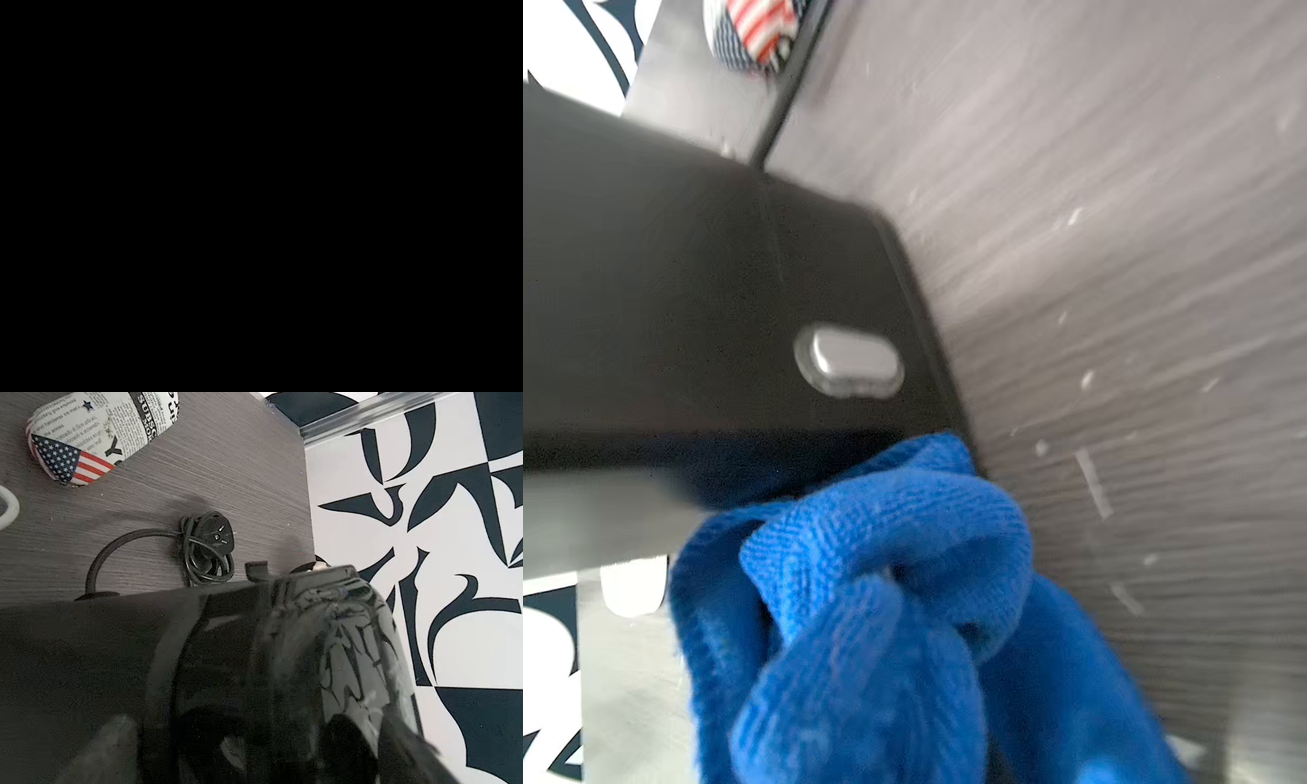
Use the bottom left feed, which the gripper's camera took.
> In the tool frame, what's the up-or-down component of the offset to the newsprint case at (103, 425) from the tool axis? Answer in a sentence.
Seen from the wrist camera, the newsprint case at (103, 425) sits off the gripper axis vertically, at 3.6 centimetres up.
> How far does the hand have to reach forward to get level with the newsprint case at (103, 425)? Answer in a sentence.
Looking down the gripper's axis, the fingertips are behind the newsprint case at (103, 425) by 22.9 centimetres.
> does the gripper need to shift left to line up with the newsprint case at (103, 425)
Yes
